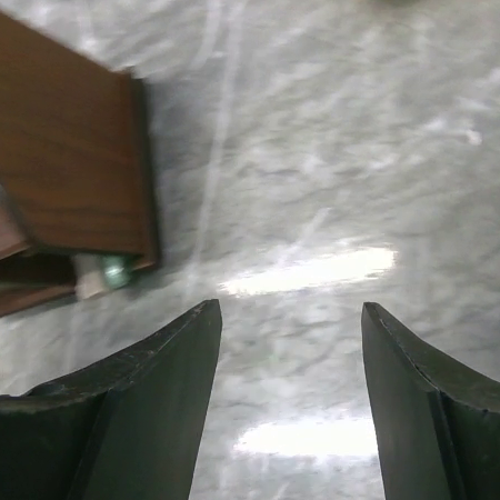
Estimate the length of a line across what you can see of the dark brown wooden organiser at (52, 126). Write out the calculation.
True span ≈ 17.6 cm
Edges: (49, 299), (50, 38)
Apparent span = √((50 − 49)² + (299 − 38)²) = 261 px
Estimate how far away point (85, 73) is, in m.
0.27
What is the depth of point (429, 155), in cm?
22.2
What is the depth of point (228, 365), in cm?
26.6
